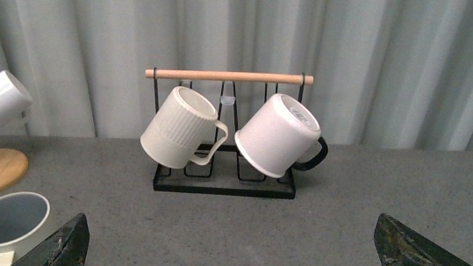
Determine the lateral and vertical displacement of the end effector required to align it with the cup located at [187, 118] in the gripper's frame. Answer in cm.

Left 2.1 cm and down 13.6 cm

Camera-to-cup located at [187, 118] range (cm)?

47.2 cm

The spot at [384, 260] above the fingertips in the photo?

No

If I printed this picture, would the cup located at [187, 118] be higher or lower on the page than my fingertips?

Higher

